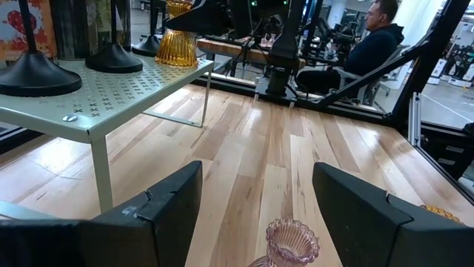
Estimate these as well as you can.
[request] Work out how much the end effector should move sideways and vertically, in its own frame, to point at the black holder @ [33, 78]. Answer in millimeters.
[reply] left: 203 millimeters, up: 31 millimeters
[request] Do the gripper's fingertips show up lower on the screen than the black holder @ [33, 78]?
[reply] yes
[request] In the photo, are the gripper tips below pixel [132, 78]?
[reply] yes
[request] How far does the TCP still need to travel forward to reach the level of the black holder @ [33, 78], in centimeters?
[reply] approx. 13.0 centimeters
